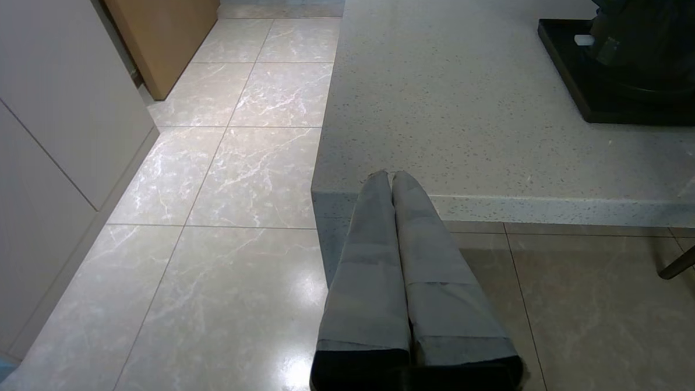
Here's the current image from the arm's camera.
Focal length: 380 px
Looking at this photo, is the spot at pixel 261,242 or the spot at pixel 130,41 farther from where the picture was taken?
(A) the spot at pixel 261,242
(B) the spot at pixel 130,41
(B)
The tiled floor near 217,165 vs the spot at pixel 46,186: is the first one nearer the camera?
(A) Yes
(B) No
(B)
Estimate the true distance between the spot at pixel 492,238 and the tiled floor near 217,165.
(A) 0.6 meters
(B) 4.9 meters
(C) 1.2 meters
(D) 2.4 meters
(C)
